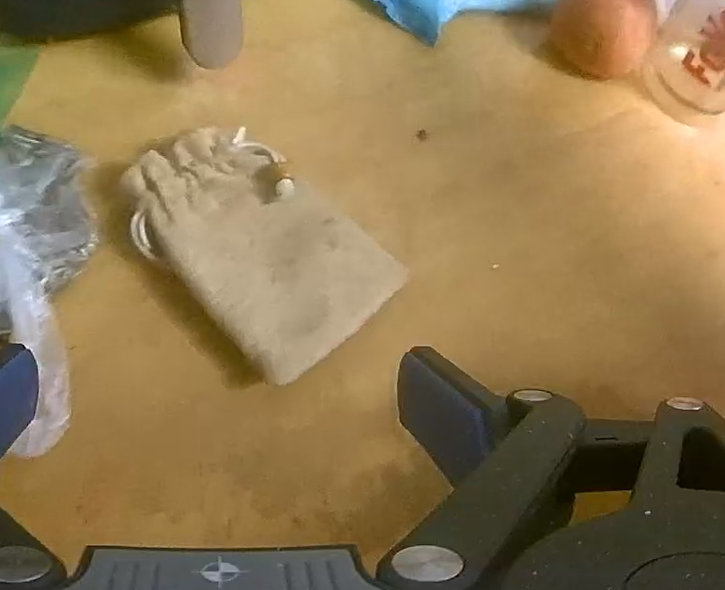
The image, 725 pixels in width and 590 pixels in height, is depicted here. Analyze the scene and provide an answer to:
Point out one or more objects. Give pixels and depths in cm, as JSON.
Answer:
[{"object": "plastic bag", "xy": [8, 284], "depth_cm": 27.8}, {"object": "worktop", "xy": [553, 229], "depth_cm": 37.7}, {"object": "beige drawstring pouch", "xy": [270, 257], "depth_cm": 31.6}]

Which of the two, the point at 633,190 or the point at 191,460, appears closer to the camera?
the point at 191,460

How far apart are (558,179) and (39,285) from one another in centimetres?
28.6

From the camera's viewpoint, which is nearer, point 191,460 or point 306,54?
point 191,460

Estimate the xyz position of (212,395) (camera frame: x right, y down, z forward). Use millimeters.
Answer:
(-64, 45, 299)

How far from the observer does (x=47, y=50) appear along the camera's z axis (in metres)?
0.368

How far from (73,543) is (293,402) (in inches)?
4.43

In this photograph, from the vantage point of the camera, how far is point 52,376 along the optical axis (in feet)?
0.915

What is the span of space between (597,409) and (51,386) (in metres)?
0.256

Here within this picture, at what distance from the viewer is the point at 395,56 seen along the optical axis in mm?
414

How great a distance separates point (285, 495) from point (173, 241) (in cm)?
12.4

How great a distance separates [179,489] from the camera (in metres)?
0.278

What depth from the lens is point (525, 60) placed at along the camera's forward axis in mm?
436

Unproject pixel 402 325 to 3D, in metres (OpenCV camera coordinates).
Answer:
(0.019, 0.015, 0.333)

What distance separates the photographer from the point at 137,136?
0.352 metres

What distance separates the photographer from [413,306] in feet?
1.109

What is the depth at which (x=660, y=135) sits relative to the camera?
0.430 m
